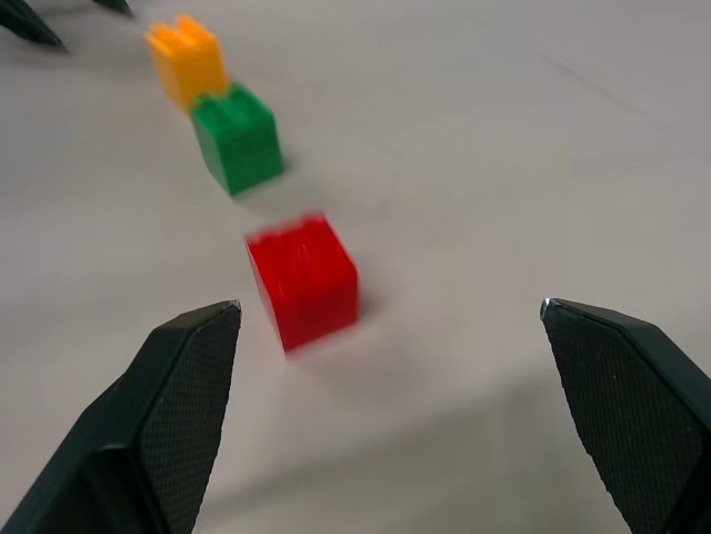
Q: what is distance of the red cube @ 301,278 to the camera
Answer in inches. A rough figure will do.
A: The red cube @ 301,278 sits 6 in from the camera.
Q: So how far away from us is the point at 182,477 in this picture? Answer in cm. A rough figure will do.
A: Along the camera's viewing axis, the point at 182,477 is 7 cm out.
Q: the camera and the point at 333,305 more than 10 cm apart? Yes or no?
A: Yes
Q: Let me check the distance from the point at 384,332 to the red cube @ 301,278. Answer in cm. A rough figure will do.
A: Measured in 3D, the distance from the point at 384,332 to the red cube @ 301,278 is 5 cm.
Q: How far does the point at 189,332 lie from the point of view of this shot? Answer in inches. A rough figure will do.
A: The camera sees the point at 189,332 at a depth of 3 in.
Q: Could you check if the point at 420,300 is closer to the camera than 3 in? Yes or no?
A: No
